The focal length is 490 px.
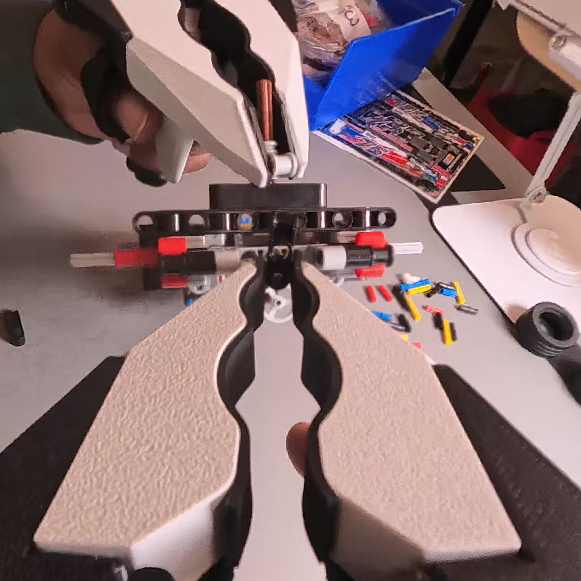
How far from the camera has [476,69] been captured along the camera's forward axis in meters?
2.91

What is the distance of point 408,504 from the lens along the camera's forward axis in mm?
68

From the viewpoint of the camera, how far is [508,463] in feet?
0.24

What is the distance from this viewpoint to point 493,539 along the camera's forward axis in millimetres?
64

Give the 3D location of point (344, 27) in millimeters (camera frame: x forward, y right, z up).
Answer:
(566, 59, 291)

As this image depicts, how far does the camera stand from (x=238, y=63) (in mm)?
191

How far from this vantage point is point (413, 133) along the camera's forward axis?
0.60 metres

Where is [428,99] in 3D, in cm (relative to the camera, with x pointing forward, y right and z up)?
(68.3, 18.5, 25.5)

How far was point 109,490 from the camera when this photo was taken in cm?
6.9

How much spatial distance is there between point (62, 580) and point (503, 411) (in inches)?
13.90

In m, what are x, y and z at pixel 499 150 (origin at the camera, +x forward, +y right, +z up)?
(0.643, 0.265, 0.175)

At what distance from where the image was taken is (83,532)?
0.207ft

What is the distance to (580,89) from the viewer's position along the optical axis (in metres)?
0.42
